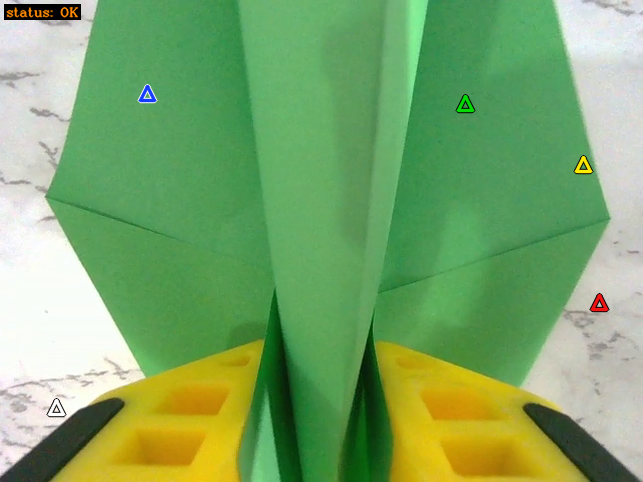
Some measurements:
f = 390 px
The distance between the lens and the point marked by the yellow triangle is 9.0 cm.
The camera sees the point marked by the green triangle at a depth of 8.9 cm.
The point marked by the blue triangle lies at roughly 8.7 cm from the camera.
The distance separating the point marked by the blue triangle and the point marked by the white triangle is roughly 7.7 cm.
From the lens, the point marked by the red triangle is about 9.4 cm away.
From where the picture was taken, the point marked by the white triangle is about 9.3 cm away.
